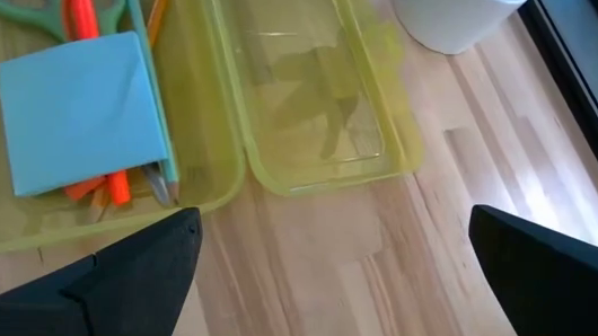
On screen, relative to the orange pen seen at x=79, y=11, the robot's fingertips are lower.
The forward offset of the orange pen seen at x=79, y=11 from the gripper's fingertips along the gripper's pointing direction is 5.3 inches.
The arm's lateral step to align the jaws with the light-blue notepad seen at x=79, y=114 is 5.0 inches left.
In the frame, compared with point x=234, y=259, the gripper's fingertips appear higher.
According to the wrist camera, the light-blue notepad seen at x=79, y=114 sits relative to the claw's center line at 0.5 inches up.
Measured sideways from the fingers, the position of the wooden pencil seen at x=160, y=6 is 4.3 inches left.
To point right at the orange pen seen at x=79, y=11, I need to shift 5.7 inches left and 2.4 inches up.
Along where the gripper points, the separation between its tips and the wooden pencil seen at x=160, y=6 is 6.9 inches.
